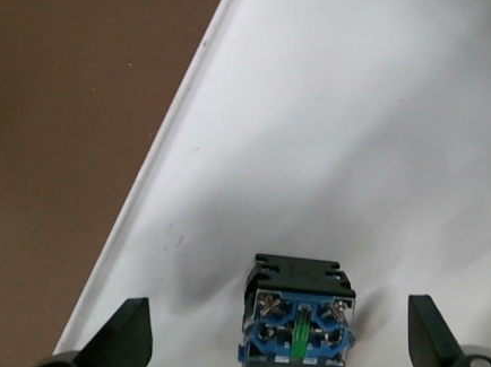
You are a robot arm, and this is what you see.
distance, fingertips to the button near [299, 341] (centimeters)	2
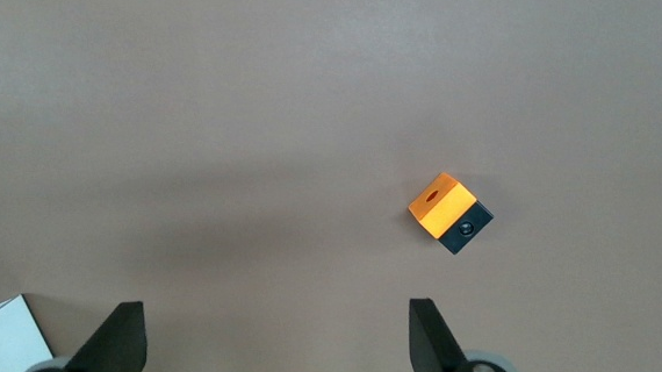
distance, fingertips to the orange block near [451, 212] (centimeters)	44
